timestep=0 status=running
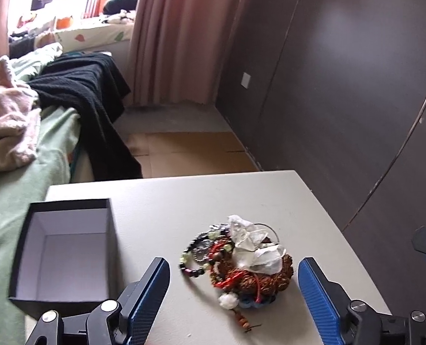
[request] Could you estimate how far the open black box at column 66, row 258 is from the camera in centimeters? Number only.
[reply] 20.0
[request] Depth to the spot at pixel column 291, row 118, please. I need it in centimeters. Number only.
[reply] 91.6
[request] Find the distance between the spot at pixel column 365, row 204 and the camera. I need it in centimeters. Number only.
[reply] 57.4
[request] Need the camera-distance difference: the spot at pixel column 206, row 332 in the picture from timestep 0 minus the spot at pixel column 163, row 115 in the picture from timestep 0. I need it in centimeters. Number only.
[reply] -134.1
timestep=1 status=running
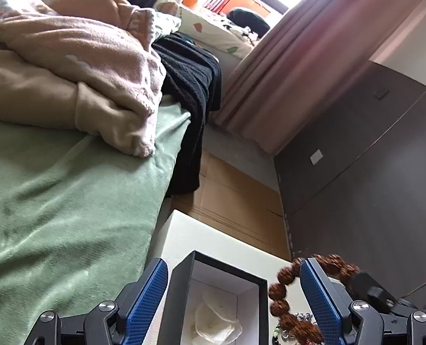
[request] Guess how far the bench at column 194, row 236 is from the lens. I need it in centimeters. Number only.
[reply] 30.6
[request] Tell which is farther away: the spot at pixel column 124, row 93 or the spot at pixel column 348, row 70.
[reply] spot at pixel column 348, row 70
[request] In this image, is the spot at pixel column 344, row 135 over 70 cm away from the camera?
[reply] Yep.
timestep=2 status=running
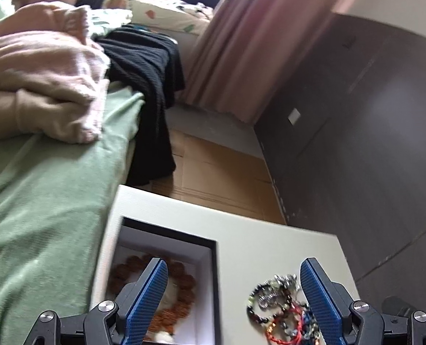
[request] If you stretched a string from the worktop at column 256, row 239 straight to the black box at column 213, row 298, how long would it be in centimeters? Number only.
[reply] 16.2
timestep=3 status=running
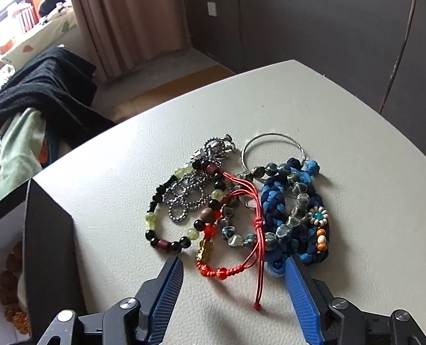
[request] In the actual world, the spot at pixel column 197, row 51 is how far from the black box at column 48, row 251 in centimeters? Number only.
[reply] 161.1
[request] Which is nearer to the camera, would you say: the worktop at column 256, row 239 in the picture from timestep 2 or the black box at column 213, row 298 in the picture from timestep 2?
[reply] black box
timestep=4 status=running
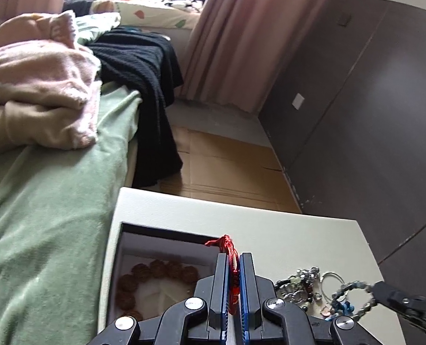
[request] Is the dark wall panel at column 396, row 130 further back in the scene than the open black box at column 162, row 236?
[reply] Yep.
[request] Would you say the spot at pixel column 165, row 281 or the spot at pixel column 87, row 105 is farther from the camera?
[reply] spot at pixel column 87, row 105
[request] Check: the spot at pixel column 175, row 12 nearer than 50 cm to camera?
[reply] Nope.
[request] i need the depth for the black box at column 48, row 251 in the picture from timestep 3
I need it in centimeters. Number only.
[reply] 11.1
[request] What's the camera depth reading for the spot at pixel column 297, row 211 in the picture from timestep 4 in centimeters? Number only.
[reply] 104.4
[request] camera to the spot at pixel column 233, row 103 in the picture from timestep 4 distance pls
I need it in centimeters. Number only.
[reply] 160.2
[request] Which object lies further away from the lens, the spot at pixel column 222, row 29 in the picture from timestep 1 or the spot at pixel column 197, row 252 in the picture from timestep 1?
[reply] spot at pixel column 222, row 29 in the picture from timestep 1
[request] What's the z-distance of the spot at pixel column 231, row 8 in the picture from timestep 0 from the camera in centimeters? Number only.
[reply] 121.6
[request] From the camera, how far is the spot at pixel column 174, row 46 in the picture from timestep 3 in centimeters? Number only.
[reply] 137.4
